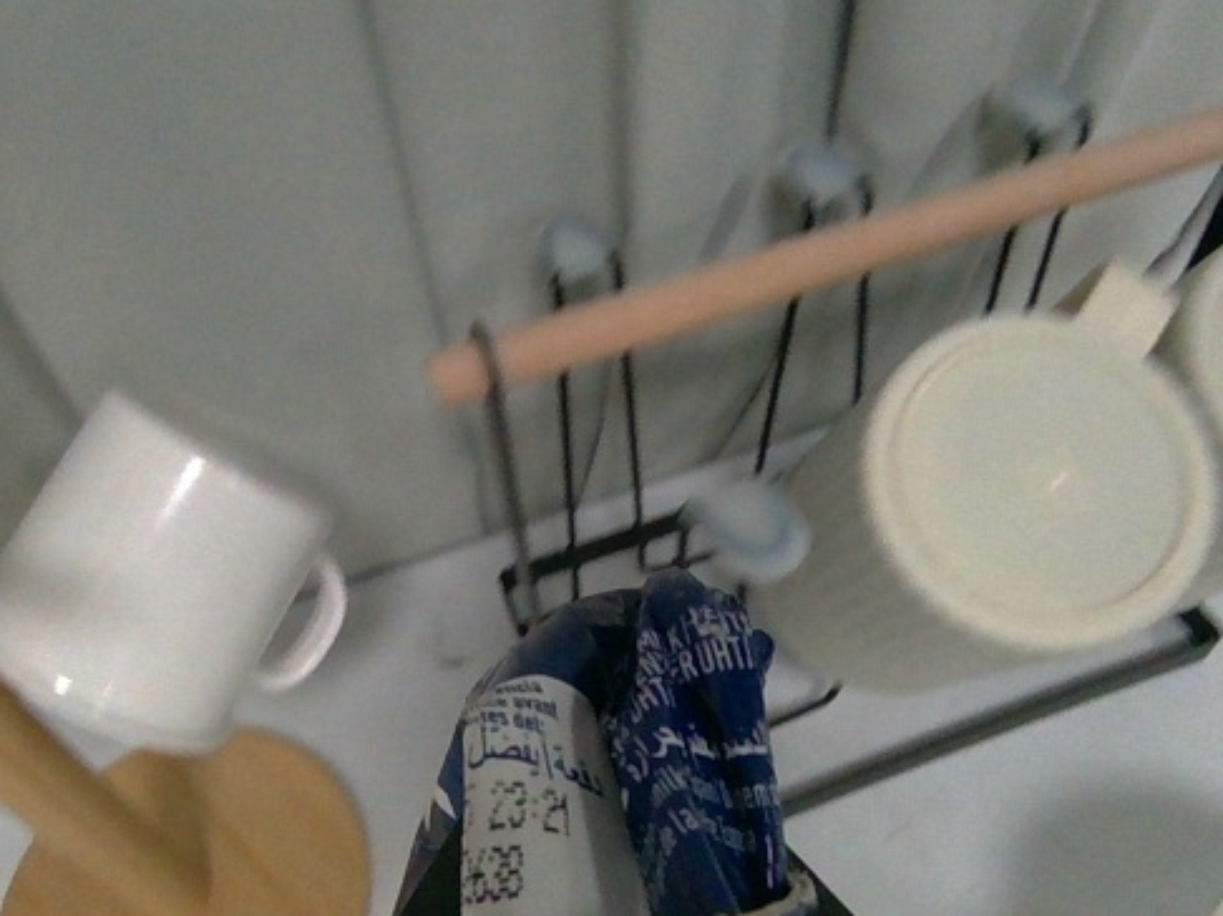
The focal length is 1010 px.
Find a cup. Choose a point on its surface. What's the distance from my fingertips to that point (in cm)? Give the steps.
Where the fingertips would meet: pixel (584, 782), depth ~ 10.2 cm
Cup: pixel (152, 569), depth ~ 22.8 cm
Forward = object depth - fingertip depth = 22.8 - 10.2 = 12.6 cm
Right of the fingertips ~ -8.7 cm
Down from the fingertips ~ -2.2 cm
Total distance = sqrt(forward**2 + right**2 + down**2) = sqrt(12.6**2 + (-8.7)**2 + (-2.2)**2) = 15.5 cm
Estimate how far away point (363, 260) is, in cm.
27.3
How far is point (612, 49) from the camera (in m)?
0.258
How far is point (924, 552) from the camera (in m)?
0.208
